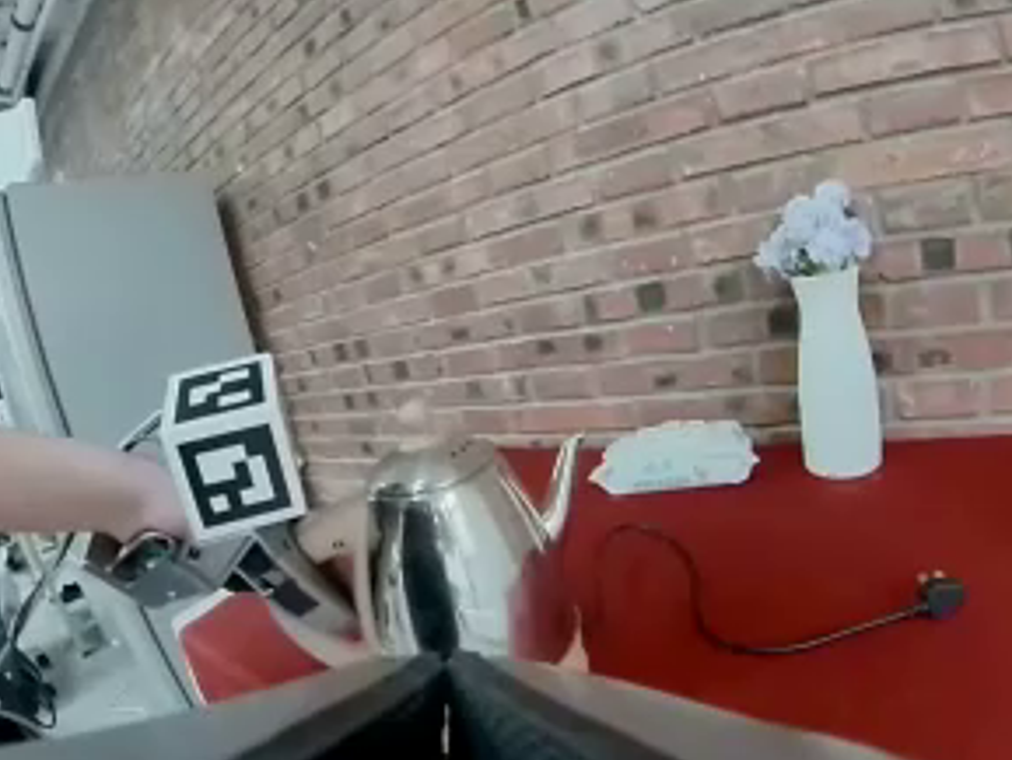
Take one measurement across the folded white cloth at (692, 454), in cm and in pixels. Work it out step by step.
Real span ≈ 20.5 cm
Endpoints: (599, 463), (756, 448)
Span in the image = √((756 - 599)² + (463 - 448)²) = 158 px
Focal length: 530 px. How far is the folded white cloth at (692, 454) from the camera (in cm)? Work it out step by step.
Distance = focal length × real span / span in the image = 530 × 20.5 / 158 = 68.8 cm
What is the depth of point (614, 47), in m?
0.640
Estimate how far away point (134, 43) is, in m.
1.408
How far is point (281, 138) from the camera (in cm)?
110.7
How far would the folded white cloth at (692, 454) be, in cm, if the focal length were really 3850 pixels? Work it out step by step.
Distance = focal length × real span / span in the image = 3850 × 20.5 / 158 = 499.5 cm
